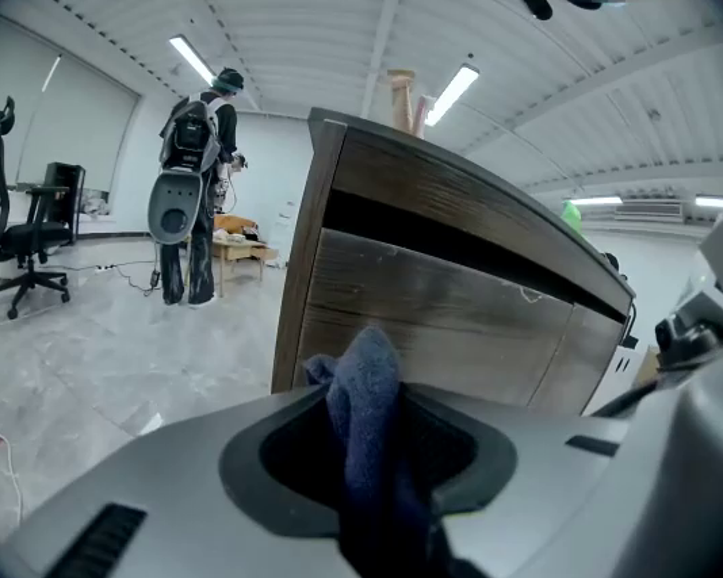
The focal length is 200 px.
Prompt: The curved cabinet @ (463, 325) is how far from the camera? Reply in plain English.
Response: Somewhere near 0.2 m.

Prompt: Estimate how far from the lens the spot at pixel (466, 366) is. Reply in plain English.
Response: 0.2 m or so.

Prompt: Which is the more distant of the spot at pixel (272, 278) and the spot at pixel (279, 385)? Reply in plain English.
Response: That's the spot at pixel (272, 278).

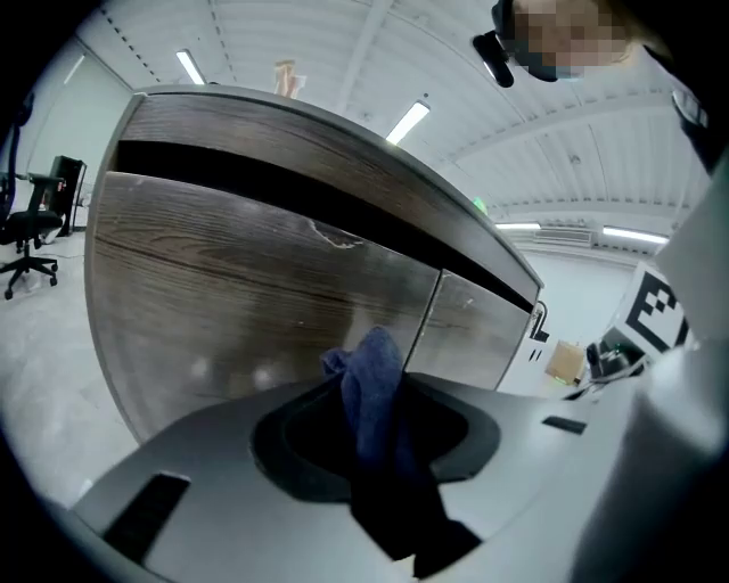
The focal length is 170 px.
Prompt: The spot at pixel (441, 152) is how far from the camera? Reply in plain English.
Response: Somewhere near 2.3 m.

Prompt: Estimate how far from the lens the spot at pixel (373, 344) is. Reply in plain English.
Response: 0.1 m or so.

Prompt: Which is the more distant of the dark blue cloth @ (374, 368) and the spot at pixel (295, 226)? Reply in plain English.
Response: That's the spot at pixel (295, 226).

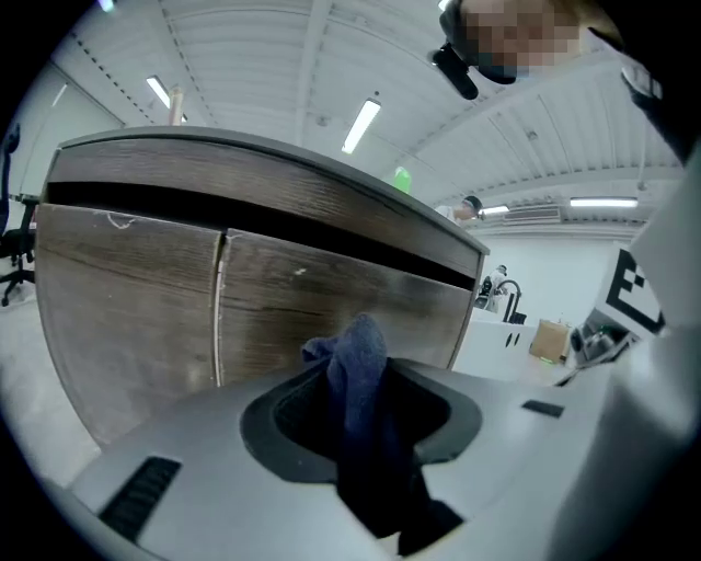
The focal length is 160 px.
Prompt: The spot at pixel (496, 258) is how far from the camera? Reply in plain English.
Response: Somewhere near 3.4 m.

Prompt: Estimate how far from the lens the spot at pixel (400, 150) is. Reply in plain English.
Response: 2.5 m or so.

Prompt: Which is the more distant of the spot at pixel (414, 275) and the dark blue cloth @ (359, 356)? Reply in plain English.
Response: That's the spot at pixel (414, 275).

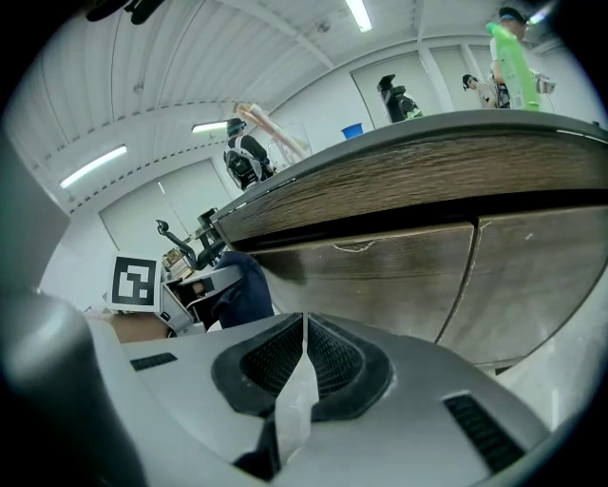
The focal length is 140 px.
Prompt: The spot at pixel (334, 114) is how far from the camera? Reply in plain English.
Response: Somewhere near 2.6 m.

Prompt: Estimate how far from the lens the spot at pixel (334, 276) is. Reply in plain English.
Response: 0.2 m or so.

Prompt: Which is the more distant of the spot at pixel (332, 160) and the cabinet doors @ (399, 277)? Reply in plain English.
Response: That's the cabinet doors @ (399, 277).

